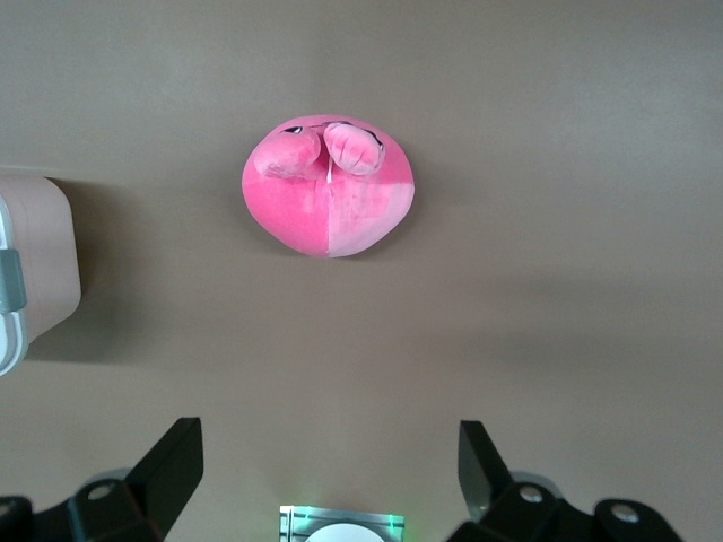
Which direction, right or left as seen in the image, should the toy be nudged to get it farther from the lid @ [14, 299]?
right

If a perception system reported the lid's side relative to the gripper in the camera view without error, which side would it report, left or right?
left

